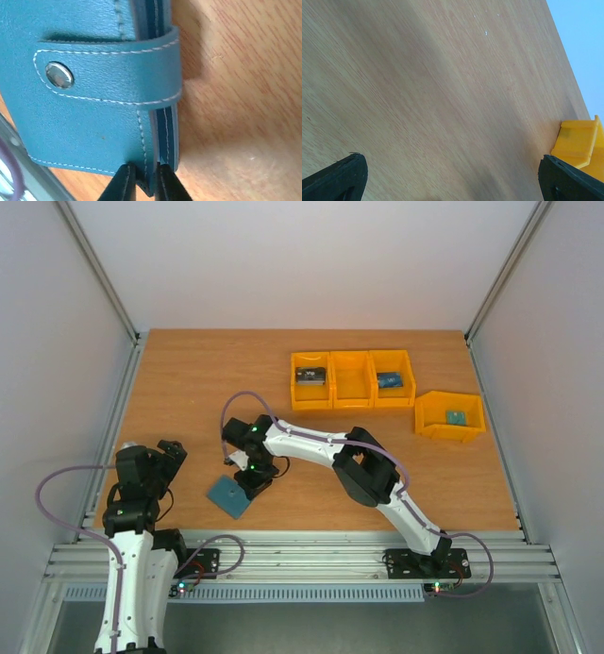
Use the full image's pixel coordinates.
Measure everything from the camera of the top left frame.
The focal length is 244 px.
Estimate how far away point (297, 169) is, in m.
0.080
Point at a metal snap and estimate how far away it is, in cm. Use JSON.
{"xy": [59, 75], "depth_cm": 7.6}
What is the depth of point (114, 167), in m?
0.090
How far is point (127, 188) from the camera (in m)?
0.070
